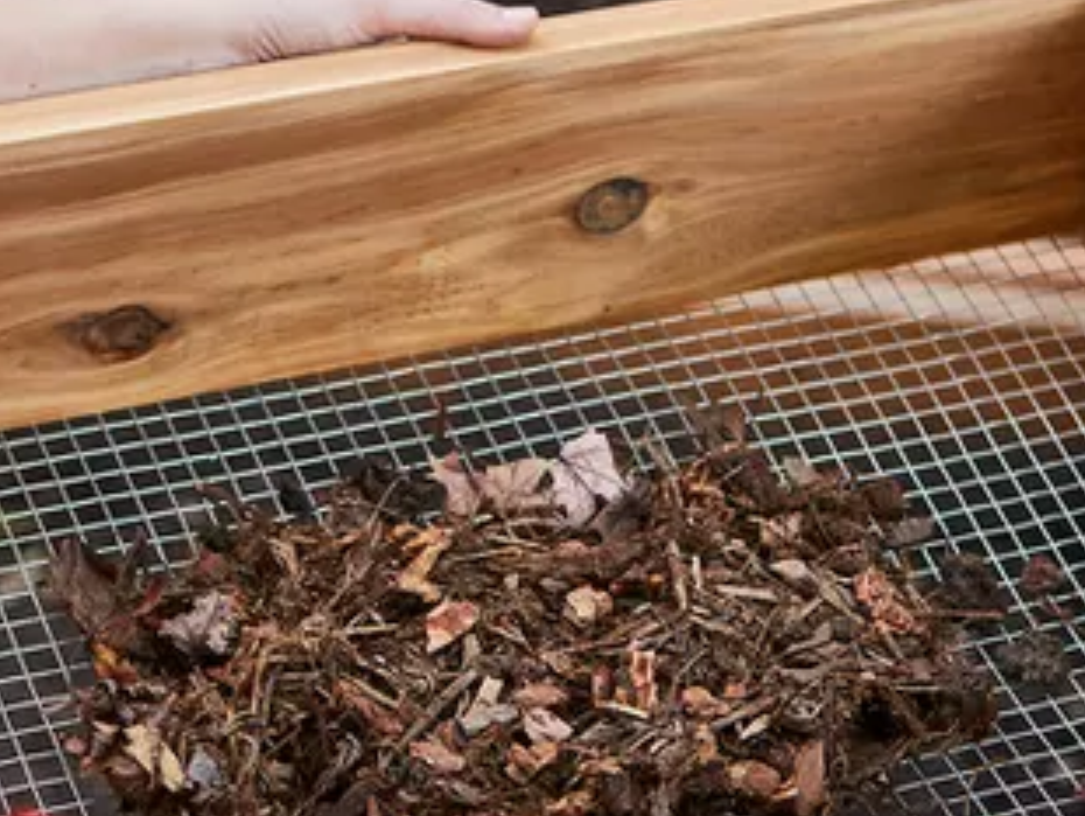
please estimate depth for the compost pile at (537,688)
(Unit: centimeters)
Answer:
That's 144.6 centimeters.
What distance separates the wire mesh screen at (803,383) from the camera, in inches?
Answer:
About 64.8 inches.
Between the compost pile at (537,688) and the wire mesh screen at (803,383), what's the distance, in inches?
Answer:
They're about 9.9 inches apart.
